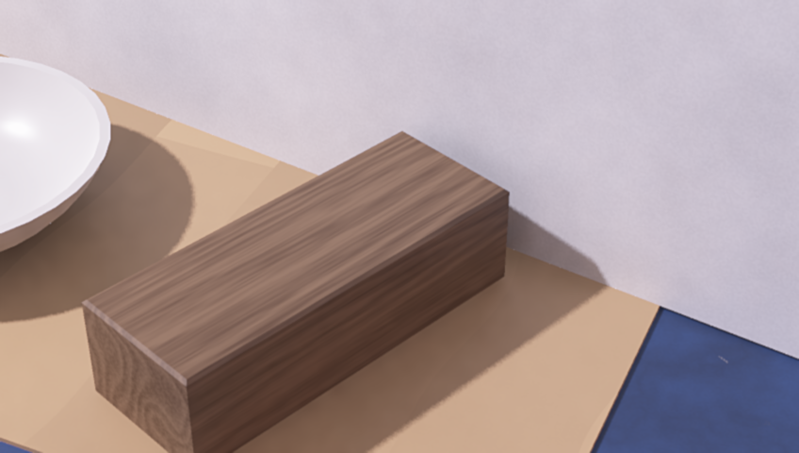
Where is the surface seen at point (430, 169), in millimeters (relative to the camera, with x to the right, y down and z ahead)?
(8, -15, 389)

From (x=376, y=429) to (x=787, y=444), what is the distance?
3.84 inches

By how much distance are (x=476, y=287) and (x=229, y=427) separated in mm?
83

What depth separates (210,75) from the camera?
0.442 metres

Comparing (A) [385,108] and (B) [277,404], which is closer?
(B) [277,404]

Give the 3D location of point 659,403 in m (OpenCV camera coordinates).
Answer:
(0.063, 0.043, 0.364)

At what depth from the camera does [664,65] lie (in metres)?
0.352

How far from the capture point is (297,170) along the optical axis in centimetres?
44.0

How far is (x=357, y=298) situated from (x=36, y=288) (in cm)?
9.6

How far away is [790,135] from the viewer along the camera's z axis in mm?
343

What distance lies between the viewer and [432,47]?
15.30 inches

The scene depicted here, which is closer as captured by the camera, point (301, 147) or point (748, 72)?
point (748, 72)

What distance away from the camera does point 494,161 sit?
398 millimetres

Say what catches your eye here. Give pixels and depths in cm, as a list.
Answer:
- block [295, 295]: 34.7 cm

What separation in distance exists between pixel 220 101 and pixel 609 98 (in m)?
0.132

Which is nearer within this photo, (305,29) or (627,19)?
(627,19)

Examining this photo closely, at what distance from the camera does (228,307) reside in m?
0.344

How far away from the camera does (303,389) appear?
14.01 inches
